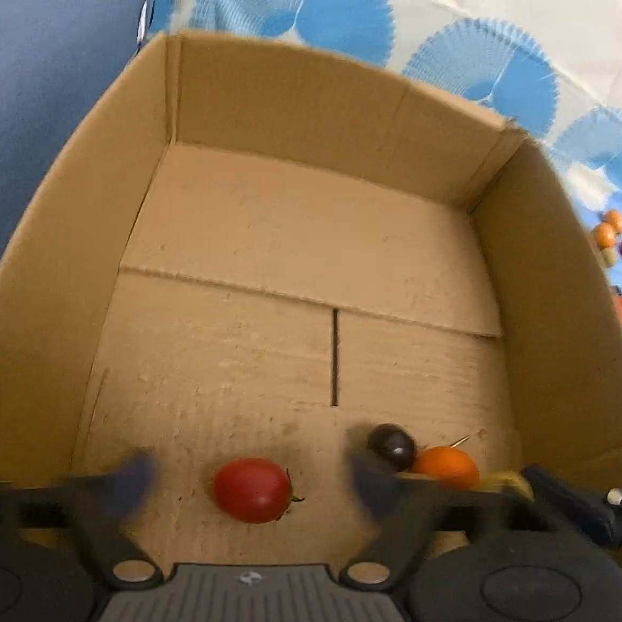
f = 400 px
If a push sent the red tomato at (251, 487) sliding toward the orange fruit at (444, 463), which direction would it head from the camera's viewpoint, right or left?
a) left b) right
b
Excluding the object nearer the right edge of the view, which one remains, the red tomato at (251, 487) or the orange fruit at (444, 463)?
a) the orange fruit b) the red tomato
b
